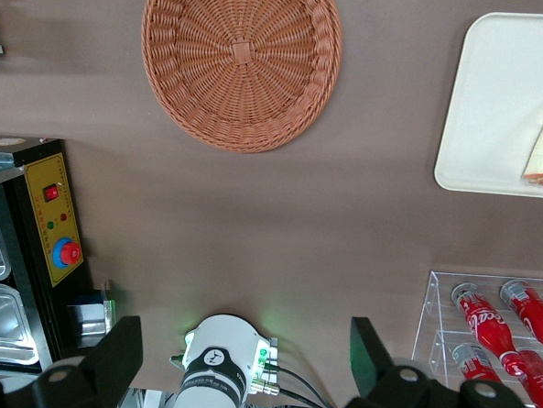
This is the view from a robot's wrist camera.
<question>farther from camera: the spot at (180, 102) than the spot at (506, 381)? Answer in JSON.</question>
<answer>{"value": false}</answer>
<question>which is deeper the spot at (161, 215) or the spot at (29, 241)
Answer in JSON.</question>
<answer>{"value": "spot at (161, 215)"}</answer>
<question>Can you tell how far the spot at (25, 87) is from the camera? [cm] Answer in JSON.</question>
<answer>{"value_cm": 62.9}</answer>
<question>I need to know: is the spot at (503, 207) over 100 centimetres from the camera? Answer in JSON.</question>
<answer>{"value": false}</answer>
<question>Can you tell how far the spot at (232, 394) is from the camera? [cm] Answer in JSON.</question>
<answer>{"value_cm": 60.8}</answer>
